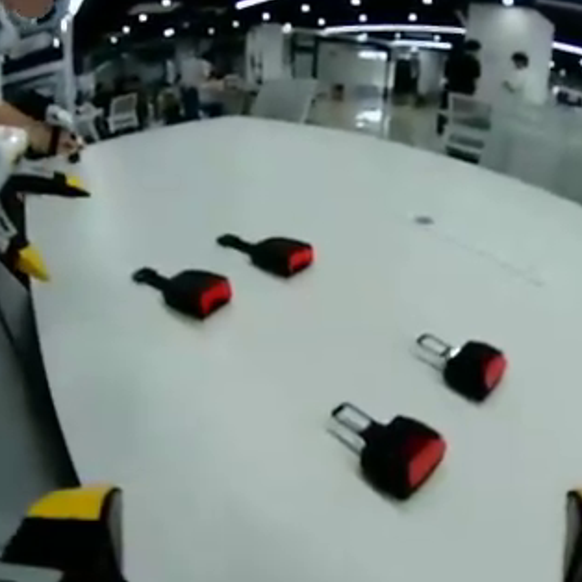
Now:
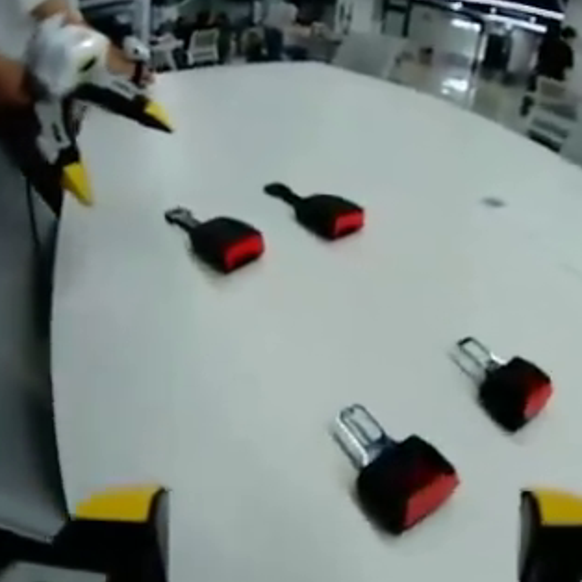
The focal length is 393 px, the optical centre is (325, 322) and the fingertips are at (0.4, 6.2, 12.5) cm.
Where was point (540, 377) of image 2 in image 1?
[493, 353]
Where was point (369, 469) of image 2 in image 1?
[368, 452]
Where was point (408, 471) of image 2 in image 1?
[402, 445]
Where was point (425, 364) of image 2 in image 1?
[390, 359]
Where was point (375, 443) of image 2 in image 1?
[367, 430]
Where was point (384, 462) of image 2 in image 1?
[379, 443]
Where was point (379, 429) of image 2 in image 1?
[367, 418]
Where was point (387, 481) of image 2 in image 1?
[386, 457]
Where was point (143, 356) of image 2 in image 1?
[145, 399]
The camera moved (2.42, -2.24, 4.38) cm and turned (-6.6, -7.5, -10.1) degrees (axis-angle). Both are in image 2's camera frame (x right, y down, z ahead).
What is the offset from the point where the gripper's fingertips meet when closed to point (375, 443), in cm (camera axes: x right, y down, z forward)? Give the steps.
Same point in image 1: (367, 430)
Lens distortion: small
With the camera's turn undone = (367, 430) rotated by (6.6, 7.5, 10.1) degrees = (402, 394)
Disparity in y = 394 - 443 = -49 px
Pixels from centre = 394 - 322 = 72 px
Depth = (focal length · move down - pixels from centre · move ahead) / disparity = (393 · (-2.24) - 72 · 4.38) / (-49) = (-880.32 - 315.36) / (-49) = -1195.68 / (-49) = 24.4 cm
Right of the camera ≈ 3.2 cm
Down from the camera ≈ 7.9 cm
From the fingertips = (right, down, depth) - fingertips = (3.2, 7.9, 24.4) - (0.4, 6.2, 12.5) = (2.8, 1.7, 11.9) cm
Between the fingers? no
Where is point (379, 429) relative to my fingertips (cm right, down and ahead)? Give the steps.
Same point in image 1: (367, 418)
Lens distortion: small
With the camera's turn undone = (367, 418) rotated by (6.6, 7.5, 10.1) degrees = (405, 383)
Disparity in y = 383 - 429 = -46 px
Pixels from centre = 383 - 322 = 61 px
Depth = (focal length · move down - pixels from centre · move ahead) / disparity = (393 · (-2.24) - 61 · 4.38) / (-46) = (-880.32 - 267.18) / (-46) = -1147.5 / (-46) = 24.9 cm
Right of the camera ≈ 3.5 cm
Down from the camera ≈ 7.0 cm
From the fingertips = (right, down, depth) - fingertips = (3.5, 7.0, 24.9) - (0.4, 6.2, 12.5) = (3.1, 0.8, 12.4) cm
Between the fingers? no
